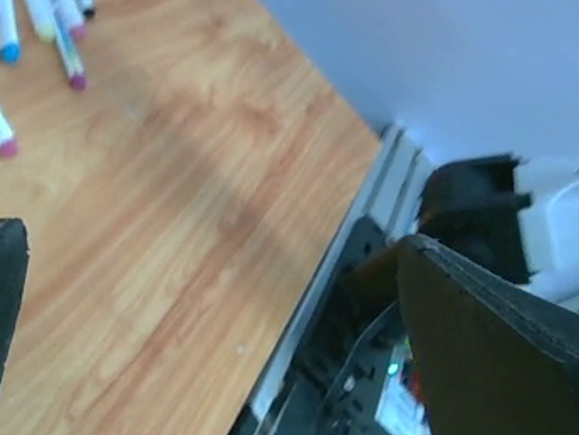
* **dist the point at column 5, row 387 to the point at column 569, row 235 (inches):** 12.8
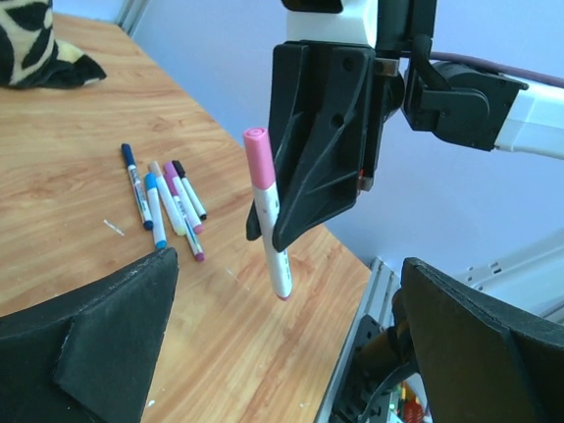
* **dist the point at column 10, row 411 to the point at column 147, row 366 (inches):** 2.3
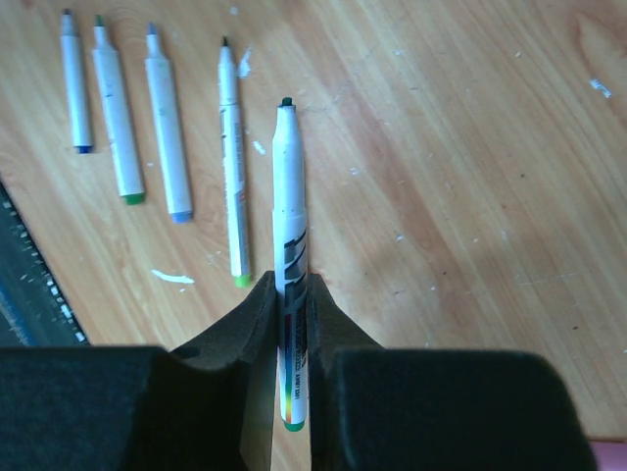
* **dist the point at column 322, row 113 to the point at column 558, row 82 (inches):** 4.0
